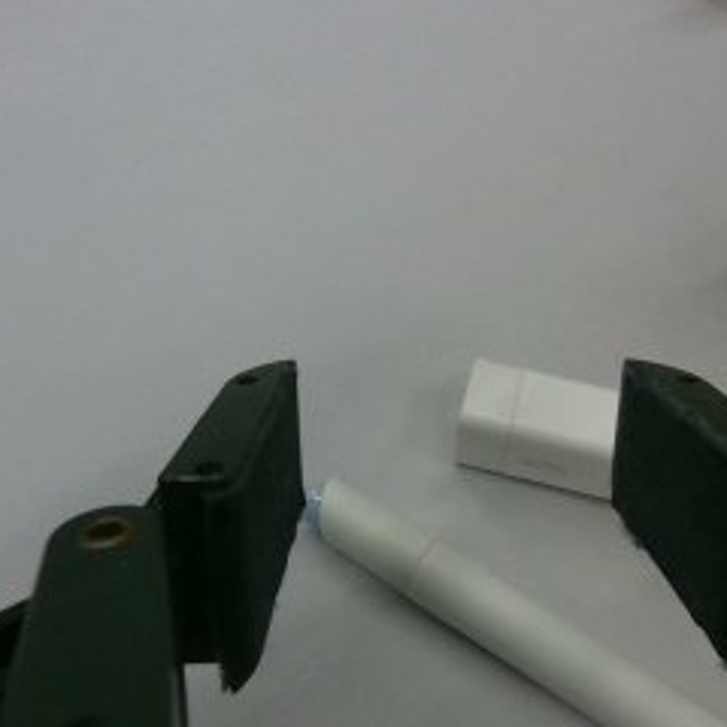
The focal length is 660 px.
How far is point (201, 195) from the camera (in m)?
0.22
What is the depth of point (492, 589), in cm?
13.2
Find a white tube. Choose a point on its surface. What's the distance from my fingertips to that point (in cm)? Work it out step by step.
Where the fingertips would meet: pixel (461, 407), depth ≈ 11.4 cm
White tube: pixel (501, 619), depth ≈ 12.8 cm
Forward = object depth − fingertip depth = 12.8 − 11.4 = 1.4 cm
Right of the fingertips ≈ 0.9 cm
Down from the fingertips ≈ 4.2 cm
Distance = √(forward² + right² + down²) = √(1.4² + 0.9² + 4.2²) = 4.5 cm
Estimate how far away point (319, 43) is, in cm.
28.4
